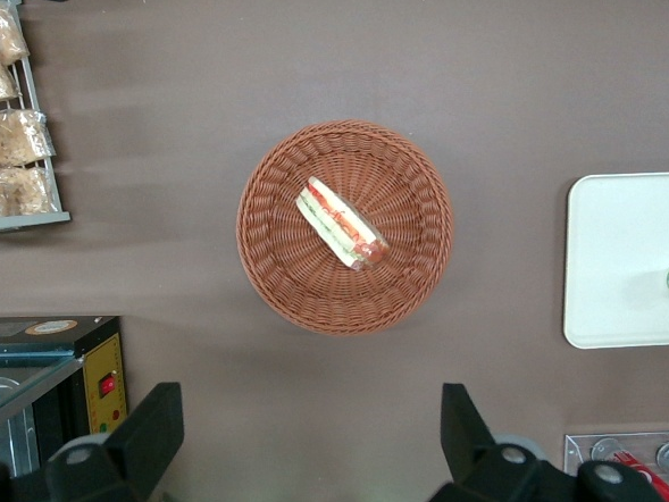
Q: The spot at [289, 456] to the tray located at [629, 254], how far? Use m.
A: 0.587 m
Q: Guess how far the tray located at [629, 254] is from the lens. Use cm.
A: 62.0 cm
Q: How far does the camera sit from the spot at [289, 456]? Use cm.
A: 67.6 cm
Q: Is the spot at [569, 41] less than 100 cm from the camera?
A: Yes
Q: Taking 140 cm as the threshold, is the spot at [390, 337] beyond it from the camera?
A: No
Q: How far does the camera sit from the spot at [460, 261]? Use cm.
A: 62.9 cm
